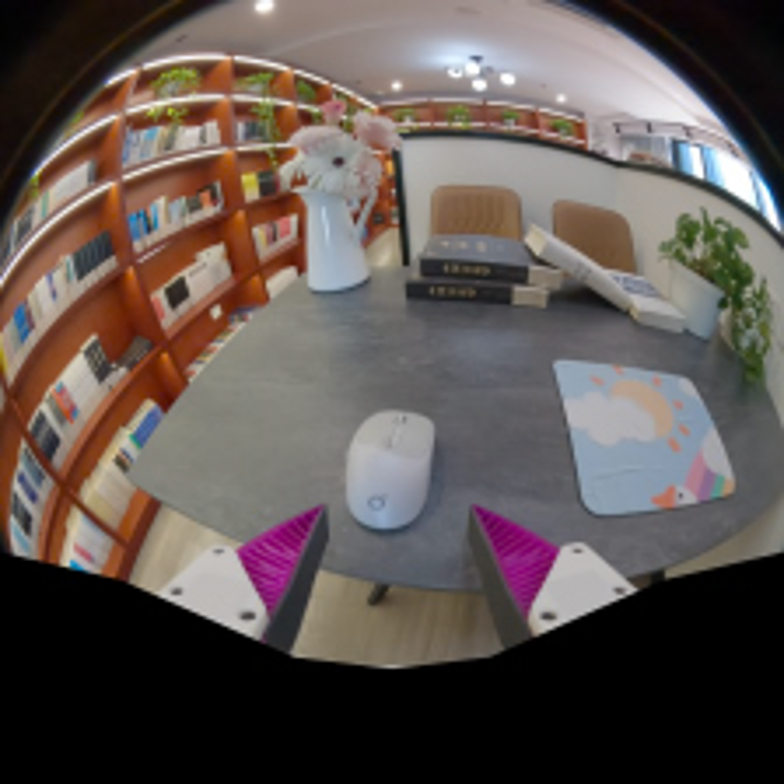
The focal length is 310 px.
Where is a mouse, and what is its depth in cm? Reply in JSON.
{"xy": [390, 456], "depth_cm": 21.5}
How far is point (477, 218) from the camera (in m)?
1.157
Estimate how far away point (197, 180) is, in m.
1.185
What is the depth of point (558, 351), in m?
0.352
